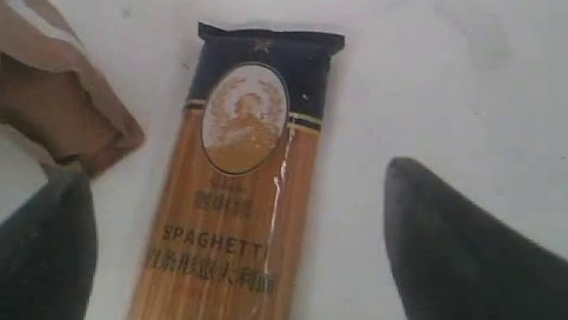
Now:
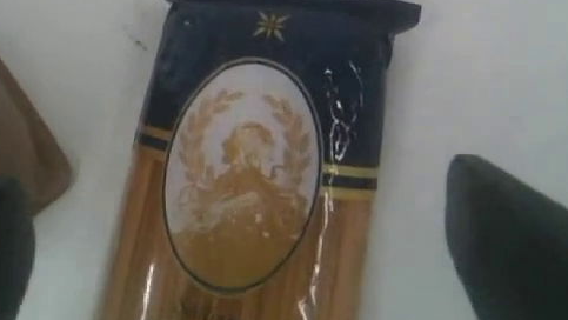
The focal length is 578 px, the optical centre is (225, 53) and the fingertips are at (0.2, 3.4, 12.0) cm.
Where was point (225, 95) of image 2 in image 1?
[236, 80]
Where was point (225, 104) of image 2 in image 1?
[236, 84]
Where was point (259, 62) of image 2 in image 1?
[255, 64]
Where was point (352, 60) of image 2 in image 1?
[307, 63]
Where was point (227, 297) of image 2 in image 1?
[235, 176]
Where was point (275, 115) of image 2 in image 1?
[263, 89]
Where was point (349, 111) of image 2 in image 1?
[305, 87]
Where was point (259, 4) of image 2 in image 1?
[256, 36]
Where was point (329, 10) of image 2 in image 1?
[295, 39]
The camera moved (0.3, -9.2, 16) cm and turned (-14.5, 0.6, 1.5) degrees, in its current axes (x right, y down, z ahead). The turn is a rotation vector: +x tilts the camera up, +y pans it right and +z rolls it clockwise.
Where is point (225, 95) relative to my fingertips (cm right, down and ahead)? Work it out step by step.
Same point in image 1: (236, 80)
Lens distortion: small
With the camera's turn undone = (236, 80) rotated by (14.5, -0.6, -1.5) degrees = (229, -68)
Shift in y = -68 - 95 = -163 px
Pixels from centre = -68 - 53 = -121 px
Depth = (focal length * move down - pixels from centre * move ahead) / shift = (578 * (-9.2) - (-121) * 16) / (-163) = (-5317.6 - (-1936)) / (-163) = -3381.6 / (-163) = 20.7 cm
Right of the camera = (x - centre x) * depth / focal length = (225 - 225) * 20.7 / 578 = 0.0 cm
Down from the camera = (y - centre y) * depth / focal length = (95 - 53) * 20.7 / 578 = 1.5 cm
Offset = (right, down, depth) - fingertips = (0.0, 1.5, 20.7) - (0.2, 3.4, 12.0) = (-0.2, -1.9, 8.7) cm
Would closing now pinch that exact spot? no
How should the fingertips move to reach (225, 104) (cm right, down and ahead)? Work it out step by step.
Same point in image 1: (236, 84)
Lens distortion: small
With the camera's turn undone = (236, 84) rotated by (14.5, -0.6, -1.5) degrees = (229, -64)
Shift in y = -64 - 104 = -168 px
Pixels from centre = -64 - 53 = -117 px
Depth = (focal length * move down - pixels from centre * move ahead) / shift = (578 * (-9.2) - (-117) * 16) / (-168) = (-5317.6 - (-1872)) / (-168) = -3445.6 / (-168) = 20.5 cm
Right of the camera = (x - centre x) * depth / focal length = (225 - 225) * 20.5 / 578 = 0.0 cm
Down from the camera = (y - centre y) * depth / focal length = (104 - 53) * 20.5 / 578 = 1.8 cm
Offset = (right, down, depth) - fingertips = (0.0, 1.8, 20.5) - (0.2, 3.4, 12.0) = (-0.2, -1.6, 8.5) cm
Would closing now pinch that exact spot? no
